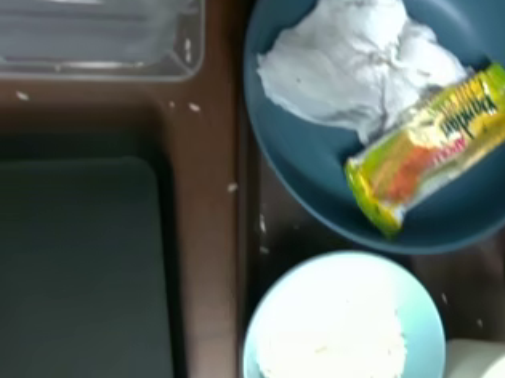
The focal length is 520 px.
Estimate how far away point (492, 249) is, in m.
0.37
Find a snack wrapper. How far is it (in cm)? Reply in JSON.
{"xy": [464, 122], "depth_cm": 34.0}
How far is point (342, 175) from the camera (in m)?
0.34
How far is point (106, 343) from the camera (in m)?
0.30
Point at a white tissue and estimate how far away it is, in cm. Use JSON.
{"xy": [350, 66], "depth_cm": 31.9}
